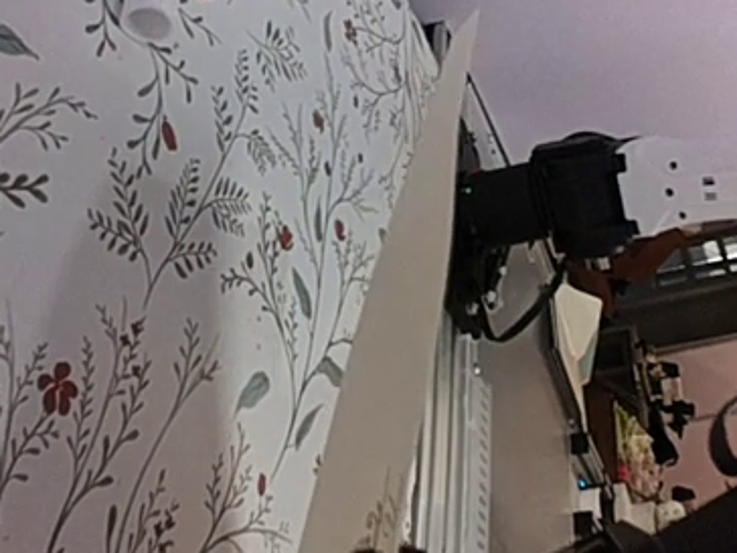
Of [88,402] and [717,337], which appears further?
[717,337]

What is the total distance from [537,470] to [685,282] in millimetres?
3798

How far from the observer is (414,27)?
543 mm

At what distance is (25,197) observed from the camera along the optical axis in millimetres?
171

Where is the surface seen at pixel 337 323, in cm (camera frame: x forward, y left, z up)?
(33.1, 1.5, -2.2)

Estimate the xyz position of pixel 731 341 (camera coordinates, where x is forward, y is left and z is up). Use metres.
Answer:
(3.473, -2.012, -0.388)

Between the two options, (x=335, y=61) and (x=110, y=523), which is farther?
(x=335, y=61)

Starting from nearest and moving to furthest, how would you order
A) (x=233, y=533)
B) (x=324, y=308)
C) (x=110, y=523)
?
(x=110, y=523) < (x=233, y=533) < (x=324, y=308)

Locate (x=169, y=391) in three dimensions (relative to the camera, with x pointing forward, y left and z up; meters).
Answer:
(0.212, 0.063, -0.037)

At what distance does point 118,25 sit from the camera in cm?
21.4

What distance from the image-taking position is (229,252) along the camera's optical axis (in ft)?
0.85

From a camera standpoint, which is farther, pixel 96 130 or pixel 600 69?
pixel 600 69

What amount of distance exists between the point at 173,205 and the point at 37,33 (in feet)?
0.25

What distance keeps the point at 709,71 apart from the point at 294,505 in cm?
62.6

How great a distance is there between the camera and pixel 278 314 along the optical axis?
0.28m

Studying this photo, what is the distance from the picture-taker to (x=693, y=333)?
3.64m

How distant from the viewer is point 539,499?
0.65 metres

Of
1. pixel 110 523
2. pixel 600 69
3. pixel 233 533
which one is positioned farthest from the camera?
pixel 600 69

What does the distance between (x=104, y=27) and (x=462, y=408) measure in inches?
13.73

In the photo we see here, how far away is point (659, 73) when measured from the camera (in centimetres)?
66.3

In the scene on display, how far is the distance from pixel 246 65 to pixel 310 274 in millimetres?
98

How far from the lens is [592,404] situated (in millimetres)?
2732

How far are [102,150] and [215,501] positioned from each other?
0.12 m
